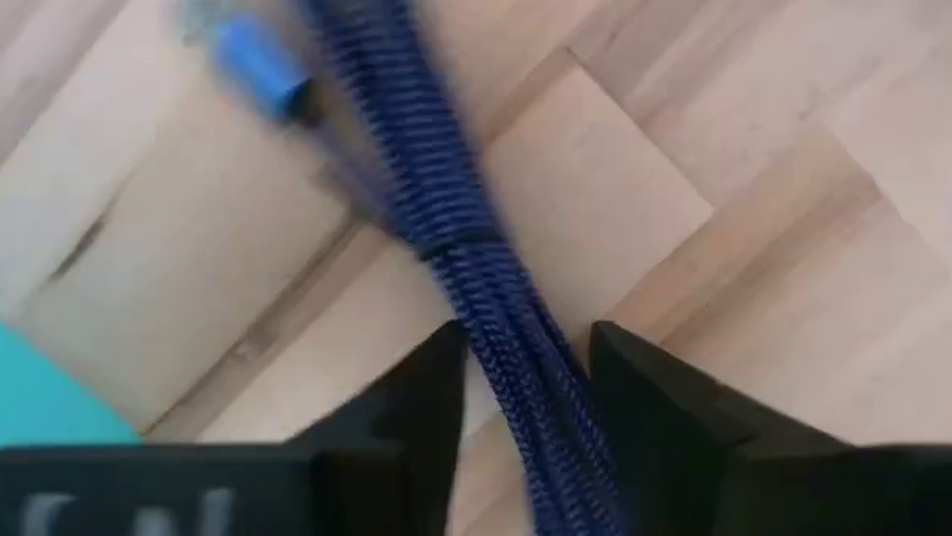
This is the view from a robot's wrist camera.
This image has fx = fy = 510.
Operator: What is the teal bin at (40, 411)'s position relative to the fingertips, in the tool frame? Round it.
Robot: left: 4 inches, down: 0 inches and back: 0 inches
